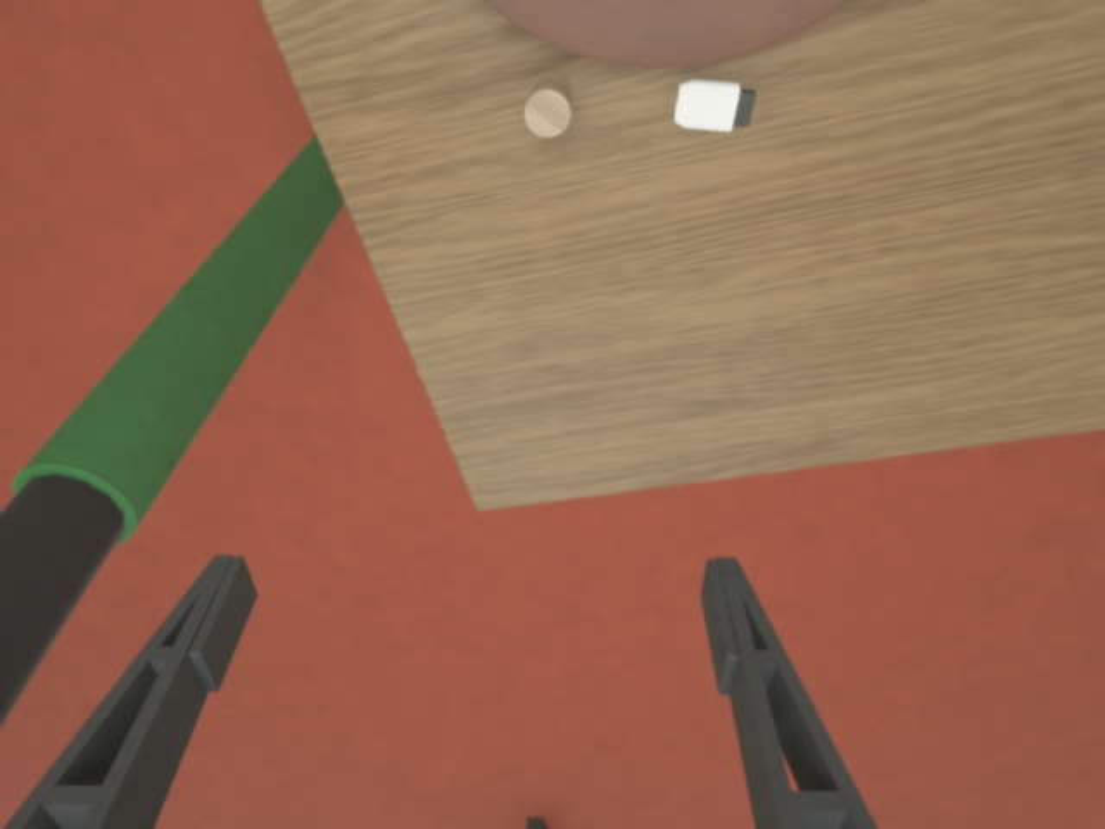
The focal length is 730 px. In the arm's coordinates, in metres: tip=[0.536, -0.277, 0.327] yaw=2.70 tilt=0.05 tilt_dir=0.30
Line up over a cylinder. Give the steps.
Cylinder: pixel (548, 104)
Spot straight below the gripper: (547, 126)
Error right in the image ≈ 0.001 m
Error up in the image ≈ 0.010 m
Image right, in the arm's axes = (cos(yaw), sin(yaw)) = (cos(2.70), sin(2.70)) = (-0.904, 0.427)
Image up, in the arm's axes = (-sin(yaw), cos(yaw)) = (-0.427, -0.904)
Move = error right · image right + error up · image up = 0.001 · (-0.904, 0.427) + 0.010 · (-0.427, -0.904) = (-0.005, -0.009) m
Target = tip + move = (0.536, -0.277) + (-0.005, -0.009) = (0.531, -0.286) m
Length of the move = √((-0.005)² + (-0.009)²) = 0.010 m
Lined up before the move (within 0.02 m)? 0.010 < 0.02, so yes
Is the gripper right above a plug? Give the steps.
Plug: pixel (713, 106)
Spot straight below the gripper: (547, 126)
Error right in the image ≈ 0.081 m
Error up in the image ≈ 0.003 m
Image right, in the arm's axes = (cos(yaw), sin(yaw)) = (cos(2.70), sin(2.70)) = (-0.904, 0.427)
Image up, in the arm's axes = (-sin(yaw), cos(yaw)) = (-0.427, -0.904)
Move = error right · image right + error up · image up = 0.081 · (-0.904, 0.427) + 0.003 · (-0.427, -0.904) = (-0.075, 0.032) m
Target = tip + move = (0.536, -0.277) + (-0.075, 0.032) = (0.461, -0.245) m
Length of the move = √((-0.075)² + 0.032²) = 0.082 m
Lined up (within 0.02 m)? 0.082 ≥ 0.02, so no
